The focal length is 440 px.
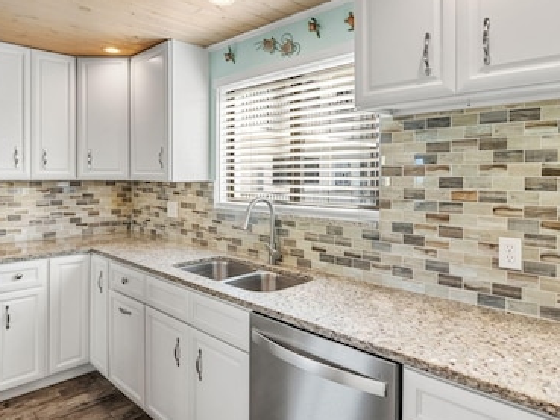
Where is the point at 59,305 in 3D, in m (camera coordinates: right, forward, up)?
(-1.45, 2.87, -0.62)

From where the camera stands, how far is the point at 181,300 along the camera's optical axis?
2.21m

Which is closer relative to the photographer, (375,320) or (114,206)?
(375,320)

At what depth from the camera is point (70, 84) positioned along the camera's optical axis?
10.2 ft

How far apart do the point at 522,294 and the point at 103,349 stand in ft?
7.96

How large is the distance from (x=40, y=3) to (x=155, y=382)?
6.86 ft

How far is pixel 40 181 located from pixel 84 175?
0.33 meters

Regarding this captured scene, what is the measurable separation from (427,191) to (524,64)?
685 millimetres

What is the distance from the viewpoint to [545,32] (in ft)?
4.36

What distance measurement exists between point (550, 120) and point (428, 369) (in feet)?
3.18

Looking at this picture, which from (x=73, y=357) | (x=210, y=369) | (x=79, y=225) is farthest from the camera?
(x=79, y=225)

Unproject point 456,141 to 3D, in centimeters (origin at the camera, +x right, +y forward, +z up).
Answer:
(71, 184, 28)

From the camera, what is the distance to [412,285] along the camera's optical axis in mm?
2028

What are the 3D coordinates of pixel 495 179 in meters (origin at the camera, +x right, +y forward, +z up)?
(0.81, 1.75, 0.12)

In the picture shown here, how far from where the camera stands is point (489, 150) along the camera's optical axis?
1755 mm

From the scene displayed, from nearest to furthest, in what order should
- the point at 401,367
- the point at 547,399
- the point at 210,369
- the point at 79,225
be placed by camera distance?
the point at 547,399, the point at 401,367, the point at 210,369, the point at 79,225

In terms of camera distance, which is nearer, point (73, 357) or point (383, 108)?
point (383, 108)

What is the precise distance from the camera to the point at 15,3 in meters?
2.10

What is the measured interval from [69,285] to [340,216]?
6.15 feet

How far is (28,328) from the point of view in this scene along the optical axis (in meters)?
2.74

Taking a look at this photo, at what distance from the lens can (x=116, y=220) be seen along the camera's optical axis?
3.71 metres

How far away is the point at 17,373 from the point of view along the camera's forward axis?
8.91ft
